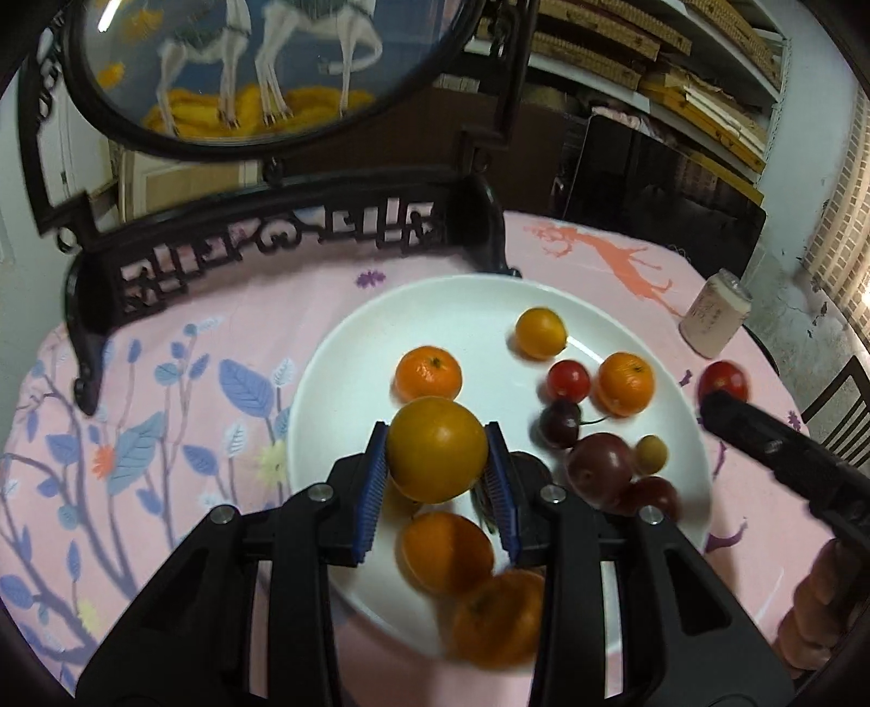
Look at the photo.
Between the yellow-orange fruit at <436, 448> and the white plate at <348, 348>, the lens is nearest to the yellow-orange fruit.
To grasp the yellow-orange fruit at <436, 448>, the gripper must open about 3.5 cm.
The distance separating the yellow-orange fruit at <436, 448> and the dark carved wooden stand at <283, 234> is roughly 21.7 cm.
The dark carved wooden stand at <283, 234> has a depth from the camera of 23.5 cm.
